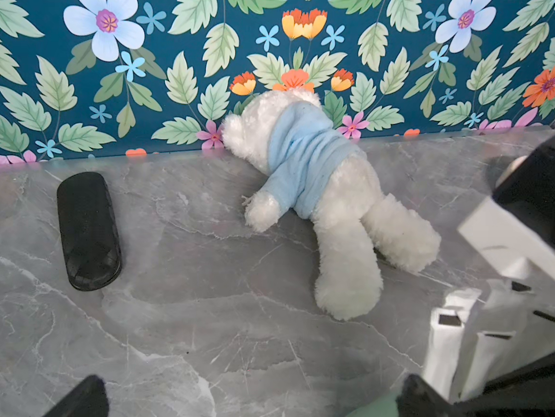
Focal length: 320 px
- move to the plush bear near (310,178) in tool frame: right: 62 millimetres, down: 54 millimetres, forward: 291 millimetres
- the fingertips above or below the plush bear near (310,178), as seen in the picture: below
